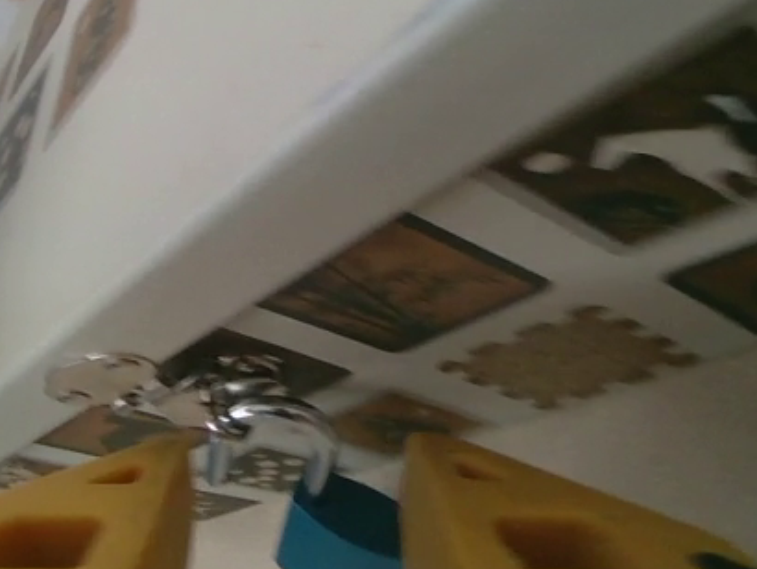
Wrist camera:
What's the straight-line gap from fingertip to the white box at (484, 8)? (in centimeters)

6.7 cm

